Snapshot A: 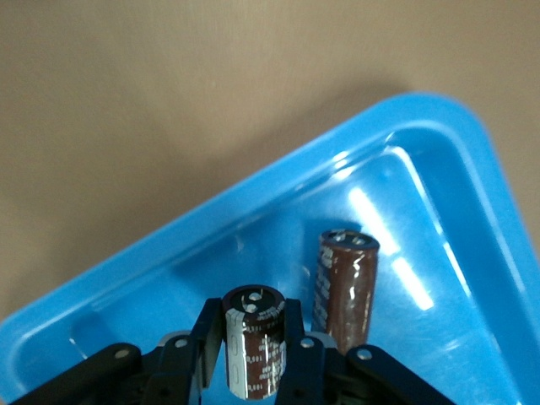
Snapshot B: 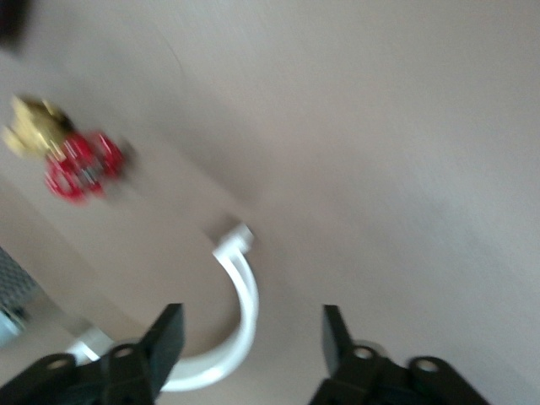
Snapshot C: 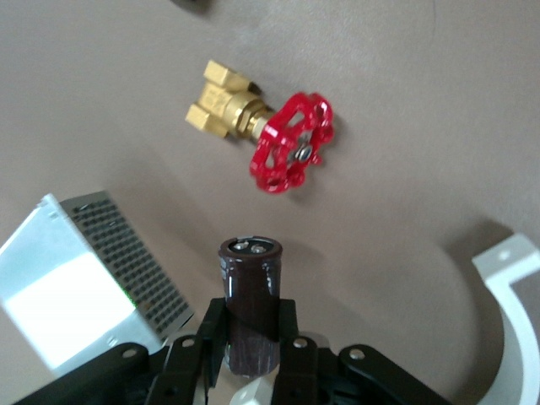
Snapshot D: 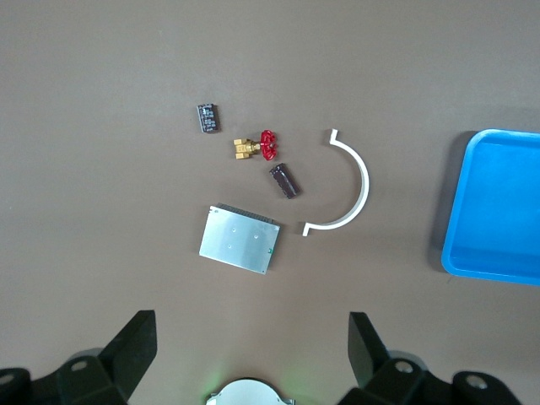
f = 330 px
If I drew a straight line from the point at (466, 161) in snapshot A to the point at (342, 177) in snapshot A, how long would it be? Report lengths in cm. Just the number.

6

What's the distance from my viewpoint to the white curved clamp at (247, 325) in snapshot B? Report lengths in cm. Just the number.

26

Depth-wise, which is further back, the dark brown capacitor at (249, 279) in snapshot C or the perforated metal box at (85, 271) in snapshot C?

perforated metal box

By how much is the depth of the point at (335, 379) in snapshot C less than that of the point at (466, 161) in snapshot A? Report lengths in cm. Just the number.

3

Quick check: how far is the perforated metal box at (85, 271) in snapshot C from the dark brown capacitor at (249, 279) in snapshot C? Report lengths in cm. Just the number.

12

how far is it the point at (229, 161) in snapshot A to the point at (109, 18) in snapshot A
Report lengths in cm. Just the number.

9

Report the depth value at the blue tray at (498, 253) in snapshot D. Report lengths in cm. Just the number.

61

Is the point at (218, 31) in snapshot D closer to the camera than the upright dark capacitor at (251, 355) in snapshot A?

no

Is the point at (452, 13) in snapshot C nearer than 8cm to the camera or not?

no

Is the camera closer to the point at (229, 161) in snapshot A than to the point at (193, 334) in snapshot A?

no

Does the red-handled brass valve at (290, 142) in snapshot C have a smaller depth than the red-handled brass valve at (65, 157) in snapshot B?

yes

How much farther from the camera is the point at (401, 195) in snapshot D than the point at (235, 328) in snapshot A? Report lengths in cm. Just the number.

46

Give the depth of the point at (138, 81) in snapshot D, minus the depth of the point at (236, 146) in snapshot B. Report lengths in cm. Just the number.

35

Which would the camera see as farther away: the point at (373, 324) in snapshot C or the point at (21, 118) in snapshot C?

point at (21, 118) in snapshot C

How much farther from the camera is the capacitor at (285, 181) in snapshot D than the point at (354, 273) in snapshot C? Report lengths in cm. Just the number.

40

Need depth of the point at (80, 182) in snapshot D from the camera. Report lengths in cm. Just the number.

63

